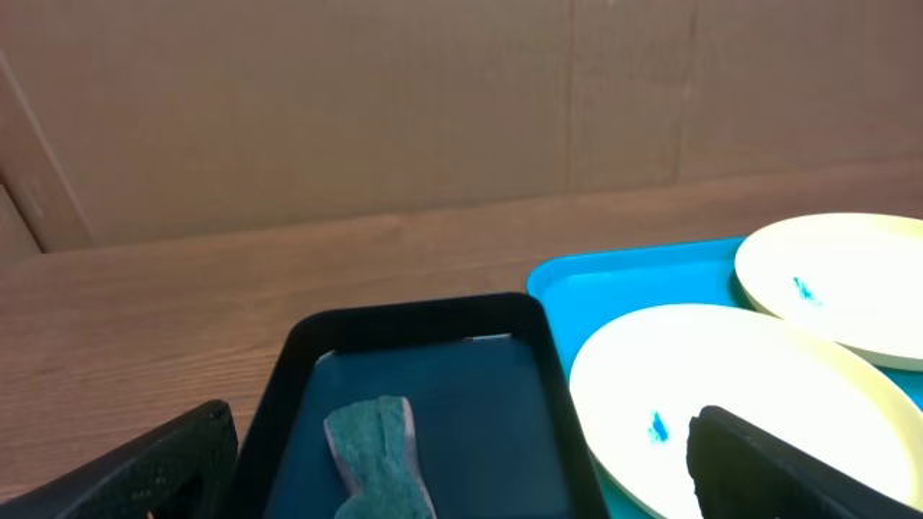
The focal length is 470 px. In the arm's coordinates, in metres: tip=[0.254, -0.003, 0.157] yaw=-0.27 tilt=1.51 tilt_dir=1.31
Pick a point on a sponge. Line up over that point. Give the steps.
Sponge: at (369, 431)
Where the gripper would land: below the picture
Error right in the picture: about -0.067 m
Error up in the picture: about 0.121 m
Picture right, in the arm's axes = (cos(yaw), sin(yaw)) = (cos(-0.27), sin(-0.27)) = (0.964, -0.267)
Picture up, in the arm's axes = (-sin(yaw), cos(yaw)) = (0.267, 0.964)
Move = error right * picture right + error up * picture up = -0.067 * (0.964, -0.267) + 0.121 * (0.267, 0.964) = (-0.032, 0.135) m
Target = tip + move = (0.254, -0.003) + (-0.032, 0.135) = (0.222, 0.132) m
Length of the move = sqrt((-0.032)^2 + 0.135^2) = 0.139 m
Lined up before moving (within 0.02 m)? 0.139 >= 0.02, so no
